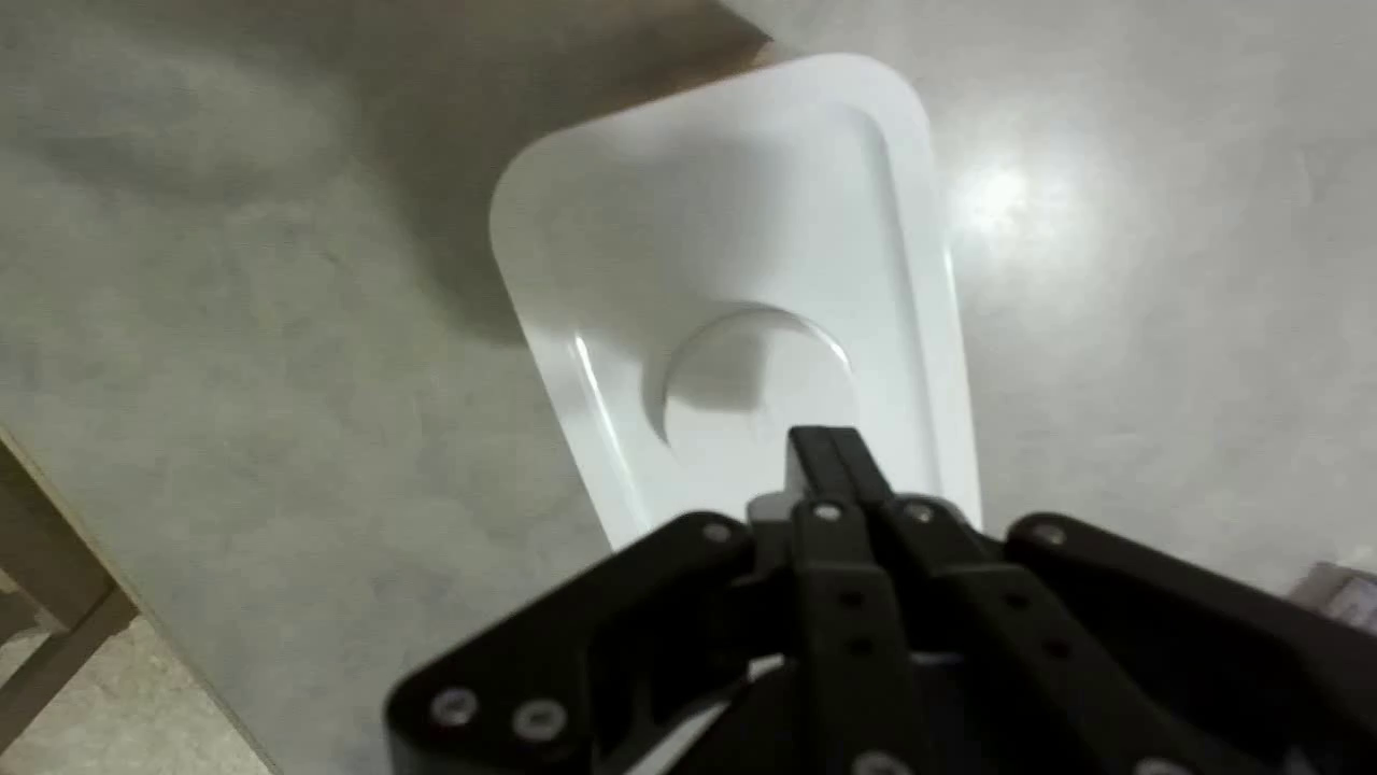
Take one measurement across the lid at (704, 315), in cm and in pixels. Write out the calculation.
Physical size ≈ 10.2 cm
Edge pixels: (528, 340), (953, 282)
Apparent size = √((953 − 528)² + (340 − 282)²) = 429 px
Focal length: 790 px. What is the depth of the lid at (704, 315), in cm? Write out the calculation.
Distance = focal length × physical size / apparent size = 790 × 10.2 / 429 = 18.8 cm
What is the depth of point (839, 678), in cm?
8.3
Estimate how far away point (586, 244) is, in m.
0.184
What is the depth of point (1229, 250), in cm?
35.8
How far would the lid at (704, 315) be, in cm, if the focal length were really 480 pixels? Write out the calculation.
Distance = focal length × physical size / apparent size = 480 × 10.2 / 429 = 11.4 cm
